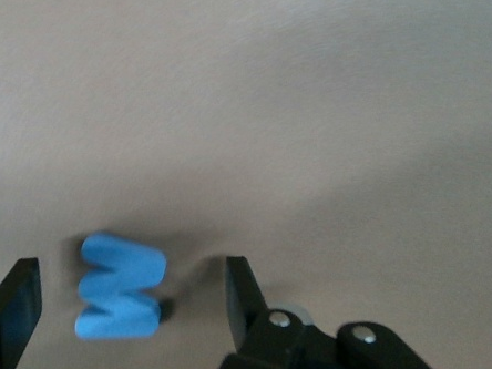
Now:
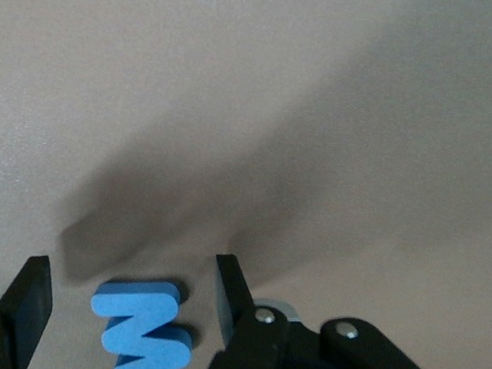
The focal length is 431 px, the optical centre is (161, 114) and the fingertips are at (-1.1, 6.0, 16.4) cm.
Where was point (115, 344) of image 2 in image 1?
[92, 294]
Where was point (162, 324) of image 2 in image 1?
[144, 287]
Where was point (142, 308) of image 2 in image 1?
[128, 266]
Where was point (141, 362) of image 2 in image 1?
[109, 319]
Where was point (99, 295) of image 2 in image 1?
[84, 244]
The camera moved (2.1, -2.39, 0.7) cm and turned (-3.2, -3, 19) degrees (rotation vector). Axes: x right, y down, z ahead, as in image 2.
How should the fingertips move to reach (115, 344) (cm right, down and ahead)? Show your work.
In image 1: (92, 294)
Lens distortion: small
Without the rotation = (92, 294) rotated by (3.2, 3, -19) degrees = (173, 275)
Disparity in y = 275 - 344 = -69 px
Pixels from centre = 275 - 114 = 161 px
Depth = (focal length * move down - pixels from centre * move ahead) / disparity = (431 * (-2.39) - 161 * 0.7) / (-69) = (-1030.09 - 112.7) / (-69) = -1142.79 / (-69) = 16.6 cm
Right of the camera = (x - centre x) * depth / focal length = (115 - 161) * 16.6 / 431 = -1.8 cm
Down from the camera = (y - centre y) * depth / focal length = (344 - 114) * 16.6 / 431 = 8.9 cm
Offset = (right, down, depth) - fingertips = (-1.8, 8.9, 16.6) - (-1.1, 6.0, 16.4) = (-0.7, 2.9, 0.2) cm
Between the fingers? no
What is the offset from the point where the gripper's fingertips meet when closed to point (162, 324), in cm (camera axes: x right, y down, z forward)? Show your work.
In image 1: (144, 287)
Lens distortion: small
Without the rotation = (144, 287) rotated by (3.2, 3, -19) degrees = (219, 253)
Disparity in y = 253 - 324 = -71 px
Pixels from centre = 253 - 114 = 139 px
Depth = (focal length * move down - pixels from centre * move ahead) / disparity = (431 * (-2.39) - 139 * 0.7) / (-71) = (-1030.09 - 97.3) / (-71) = -1127.39 / (-71) = 15.9 cm
Right of the camera = (x - centre x) * depth / focal length = (162 - 161) * 15.9 / 431 = 0.0 cm
Down from the camera = (y - centre y) * depth / focal length = (324 - 114) * 15.9 / 431 = 7.7 cm
Offset = (right, down, depth) - fingertips = (0.0, 7.7, 15.9) - (-1.1, 6.0, 16.4) = (1.1, 1.7, -0.5) cm
Between the fingers? no
